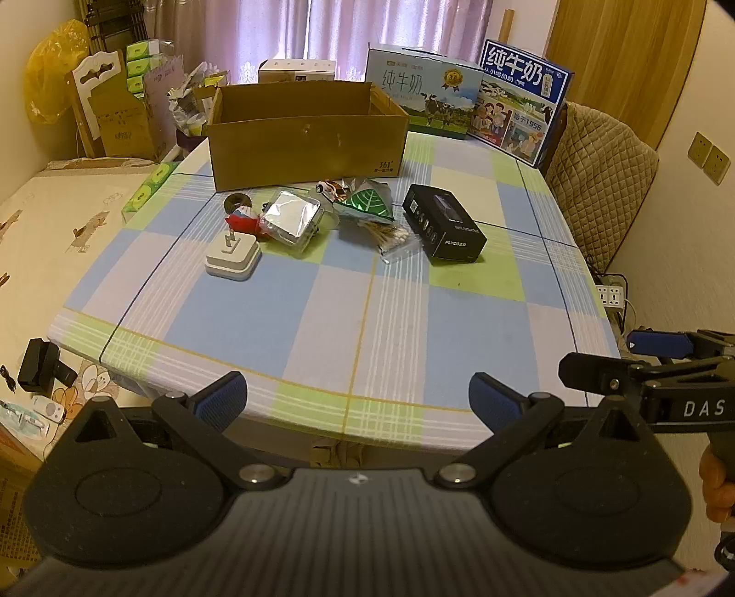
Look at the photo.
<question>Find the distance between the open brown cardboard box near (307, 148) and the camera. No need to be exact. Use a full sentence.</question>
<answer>From where the picture was taken, the open brown cardboard box near (307, 148) is about 510 millimetres away.</answer>
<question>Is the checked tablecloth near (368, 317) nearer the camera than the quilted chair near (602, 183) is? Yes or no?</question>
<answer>Yes</answer>
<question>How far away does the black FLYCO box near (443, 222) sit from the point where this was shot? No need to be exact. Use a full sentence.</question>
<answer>In this image, the depth of the black FLYCO box near (443, 222) is roughly 444 millimetres.</answer>
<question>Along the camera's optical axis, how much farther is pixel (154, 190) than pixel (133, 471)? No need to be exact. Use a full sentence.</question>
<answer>Taking pixel (133, 471) as the reference, pixel (154, 190) is farther away by 744 millimetres.</answer>
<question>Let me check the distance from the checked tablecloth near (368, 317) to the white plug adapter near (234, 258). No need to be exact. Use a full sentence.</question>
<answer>The checked tablecloth near (368, 317) and the white plug adapter near (234, 258) sit about 174 millimetres from each other.</answer>
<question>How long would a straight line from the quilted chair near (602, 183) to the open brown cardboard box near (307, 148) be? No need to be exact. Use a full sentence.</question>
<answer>Measured in 3D, the distance from the quilted chair near (602, 183) to the open brown cardboard box near (307, 148) is 860 millimetres.</answer>
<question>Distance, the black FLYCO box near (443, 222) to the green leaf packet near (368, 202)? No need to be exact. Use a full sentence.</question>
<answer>Measured in 3D, the distance from the black FLYCO box near (443, 222) to the green leaf packet near (368, 202) is 104 millimetres.</answer>
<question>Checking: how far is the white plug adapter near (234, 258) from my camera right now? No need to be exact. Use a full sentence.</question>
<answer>The distance between the lens and the white plug adapter near (234, 258) is 391 millimetres.</answer>
